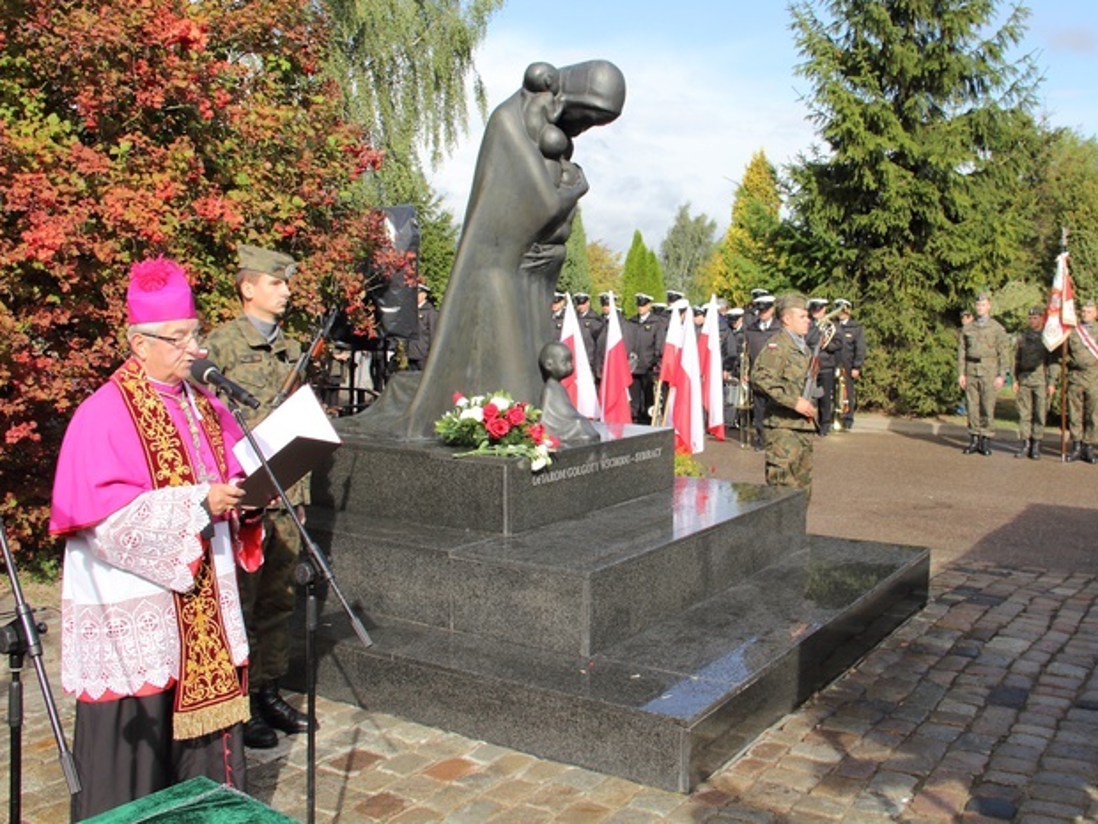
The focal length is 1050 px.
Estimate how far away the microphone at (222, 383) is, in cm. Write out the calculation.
Edges: (192, 363), (258, 407)
Physical span across the line of sight ~ 24.7 cm
Span in the image = sqrt((258 - 192)**2 + (407 - 363)**2) = 79 px
Distance from the camera = focal length * physical span / span in the image = 1050 * 24.7 / 79 = 328.3 cm
